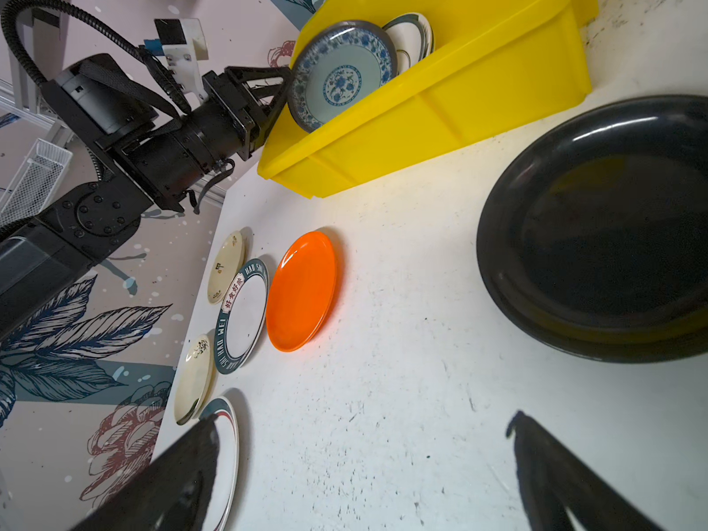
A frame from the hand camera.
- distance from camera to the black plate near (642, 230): 17 centimetres.
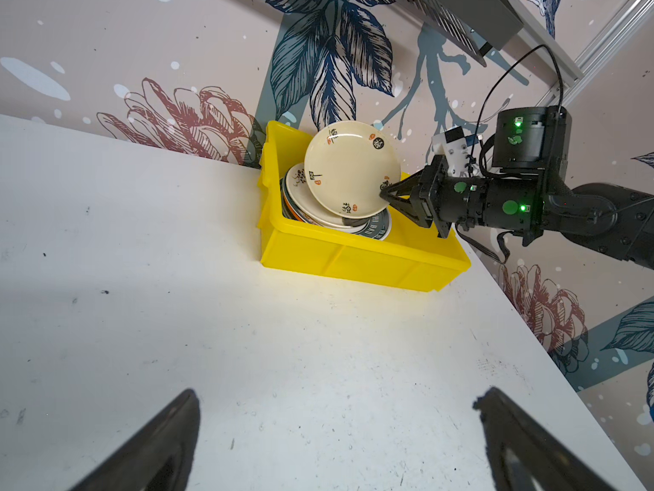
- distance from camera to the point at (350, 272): 46 centimetres.
